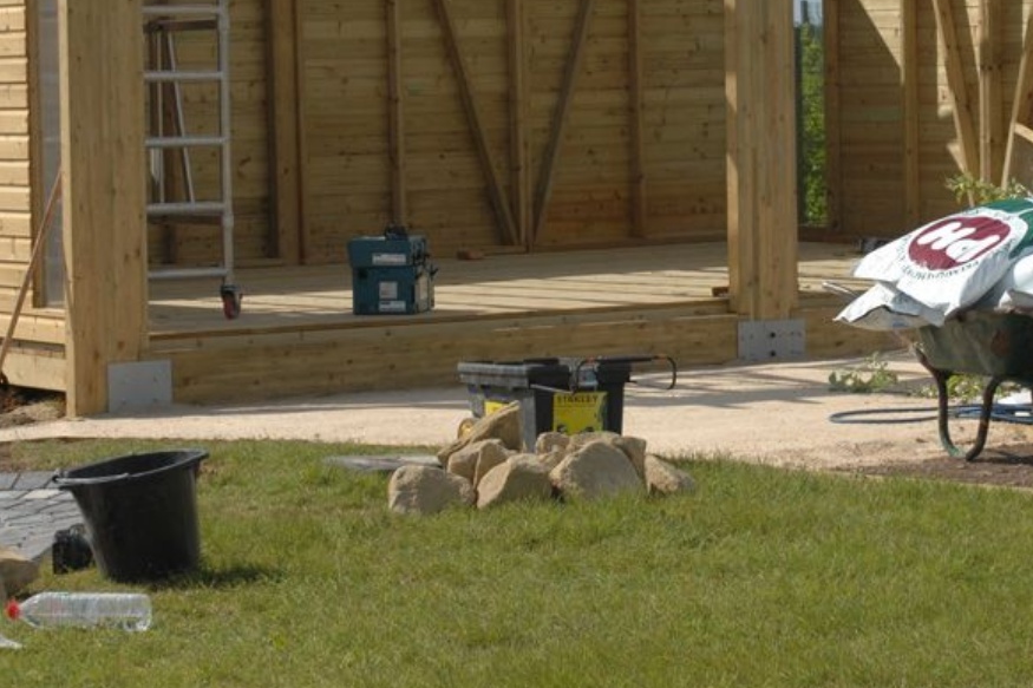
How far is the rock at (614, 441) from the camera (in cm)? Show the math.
Opposite edges: (572, 438), (645, 470)
Physical size: about 31.2 cm
Size in the image = sqrt((645 - 572)^2 + (470 - 438)^2) = 80 px
Focal length: about 2810 px
Distance from the camera = focal length * physical size / size in the image = 2810 * 31.2 / 80 = 1095.9 cm
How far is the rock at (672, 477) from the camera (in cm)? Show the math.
Opposite edges: (643, 463), (694, 489)
Physical size: about 22.1 cm
Size in the image = sqrt((694 - 643)^2 + (489 - 463)^2) = 57 px
Distance from the camera = focal length * physical size / size in the image = 2810 * 22.1 / 57 = 1089.5 cm
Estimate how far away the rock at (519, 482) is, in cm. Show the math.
Opposite edges: (475, 490), (551, 479)
Physical size: about 29.3 cm
Size in the image = sqrt((551 - 475)^2 + (490 - 479)^2) = 77 px
Distance from the camera = focal length * physical size / size in the image = 2810 * 29.3 / 77 = 1069.3 cm
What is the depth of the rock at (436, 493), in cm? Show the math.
Opposite edges: (386, 492), (474, 492)
Physical size: about 33.5 cm
Size in the image = 474 - 386 = 88 px
Distance from the camera = focal length * physical size / size in the image = 2810 * 33.5 / 88 = 1069.7 cm
